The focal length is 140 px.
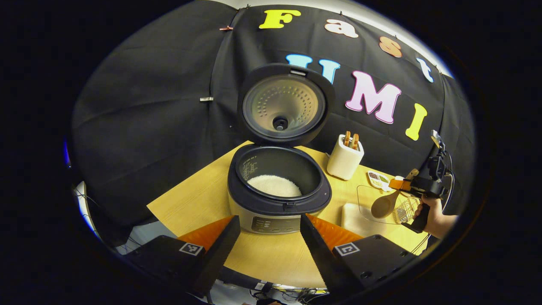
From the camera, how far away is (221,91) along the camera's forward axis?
84.8 centimetres

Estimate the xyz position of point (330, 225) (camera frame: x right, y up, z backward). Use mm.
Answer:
(59, -82, -107)

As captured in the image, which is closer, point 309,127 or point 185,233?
point 185,233

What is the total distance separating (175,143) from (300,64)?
0.967 m

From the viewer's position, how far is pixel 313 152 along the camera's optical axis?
0.753 meters

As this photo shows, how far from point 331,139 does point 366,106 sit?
0.349 m

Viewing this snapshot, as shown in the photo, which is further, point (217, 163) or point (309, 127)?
point (217, 163)

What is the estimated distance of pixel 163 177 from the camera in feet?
2.199

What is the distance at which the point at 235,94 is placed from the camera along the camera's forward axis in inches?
33.40

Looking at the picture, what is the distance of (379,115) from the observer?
0.640 m

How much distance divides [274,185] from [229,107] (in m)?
0.755

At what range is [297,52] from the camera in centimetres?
63.6

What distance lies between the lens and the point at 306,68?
226 millimetres

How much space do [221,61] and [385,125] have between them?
124.7cm

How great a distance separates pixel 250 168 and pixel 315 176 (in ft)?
0.598

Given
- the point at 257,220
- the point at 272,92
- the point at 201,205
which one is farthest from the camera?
the point at 201,205

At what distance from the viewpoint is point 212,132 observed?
3.170ft

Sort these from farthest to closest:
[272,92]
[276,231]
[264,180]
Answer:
[264,180], [272,92], [276,231]

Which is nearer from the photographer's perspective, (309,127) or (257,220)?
(257,220)

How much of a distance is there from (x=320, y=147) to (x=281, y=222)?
73.2 centimetres

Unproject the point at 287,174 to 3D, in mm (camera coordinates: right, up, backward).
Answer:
(53, -77, -420)

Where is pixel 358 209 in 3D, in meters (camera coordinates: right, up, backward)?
(0.292, -0.215, -0.349)

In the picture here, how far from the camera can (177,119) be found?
0.673 metres
